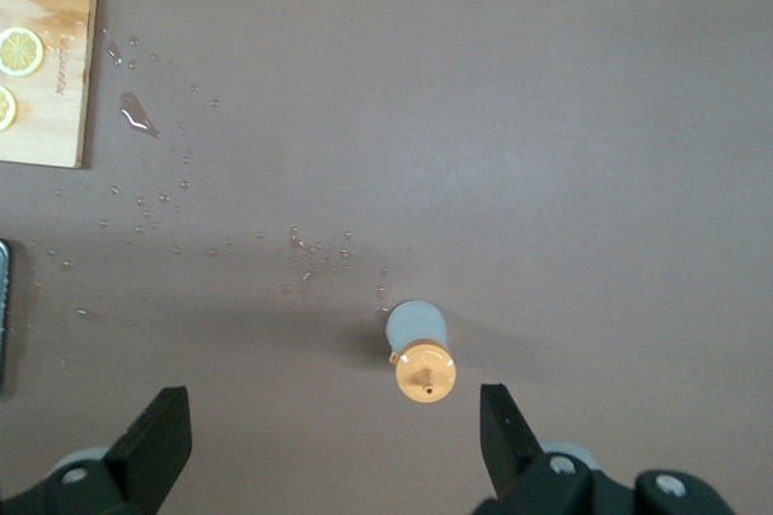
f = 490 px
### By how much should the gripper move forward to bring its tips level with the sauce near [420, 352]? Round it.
0.26 m

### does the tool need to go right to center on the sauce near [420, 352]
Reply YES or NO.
YES

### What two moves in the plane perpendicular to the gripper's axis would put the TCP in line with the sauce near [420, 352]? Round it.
0.06 m right, 0.10 m down

